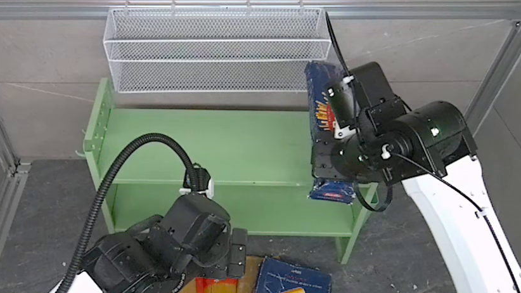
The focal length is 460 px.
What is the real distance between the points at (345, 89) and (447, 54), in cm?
65.6
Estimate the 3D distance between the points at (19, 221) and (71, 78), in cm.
36.0
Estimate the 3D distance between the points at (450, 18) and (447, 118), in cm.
63.5
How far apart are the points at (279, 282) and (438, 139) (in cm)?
50.4
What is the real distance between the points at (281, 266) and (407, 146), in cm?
49.7
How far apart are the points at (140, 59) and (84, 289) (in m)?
0.623
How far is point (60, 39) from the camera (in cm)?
100.0
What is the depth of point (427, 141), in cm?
45.7
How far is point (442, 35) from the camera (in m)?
1.000
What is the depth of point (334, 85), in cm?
53.9
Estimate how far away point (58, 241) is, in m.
1.070
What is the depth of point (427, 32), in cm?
99.0
